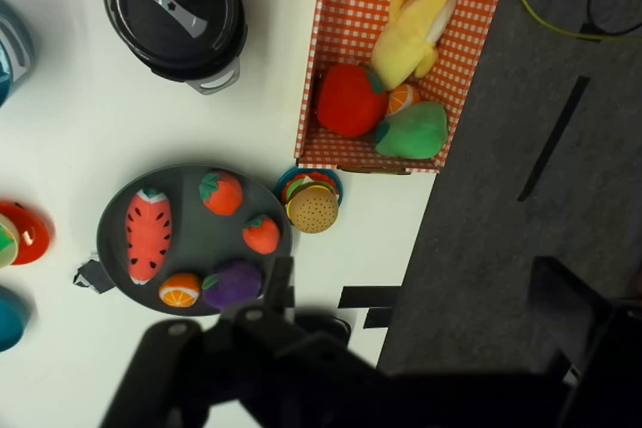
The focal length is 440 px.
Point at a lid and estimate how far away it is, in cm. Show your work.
Pixel: (177, 31)
Opposite edges: (119, 34), (234, 34)
Apparent size = 234 - 119 = 115 px
Physical size ≈ 10.0 cm
Depth = focal length · physical size / apparent size = 440 · 10.0 / 115 = 38.3 cm
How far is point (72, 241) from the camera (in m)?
0.577
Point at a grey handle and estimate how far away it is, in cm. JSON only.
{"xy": [232, 69], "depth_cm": 43.3}
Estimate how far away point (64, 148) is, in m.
0.512
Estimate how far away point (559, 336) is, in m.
0.138
